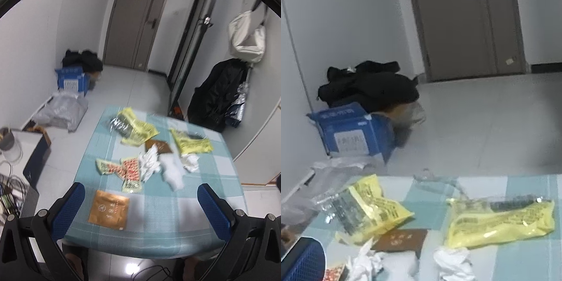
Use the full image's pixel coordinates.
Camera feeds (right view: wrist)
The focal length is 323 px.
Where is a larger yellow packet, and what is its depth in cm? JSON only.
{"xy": [499, 221], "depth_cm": 35.7}
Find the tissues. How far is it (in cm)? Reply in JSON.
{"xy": [363, 271], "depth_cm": 31.1}
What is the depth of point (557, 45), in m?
2.352
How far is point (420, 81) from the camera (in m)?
2.709
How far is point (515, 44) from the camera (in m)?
2.430
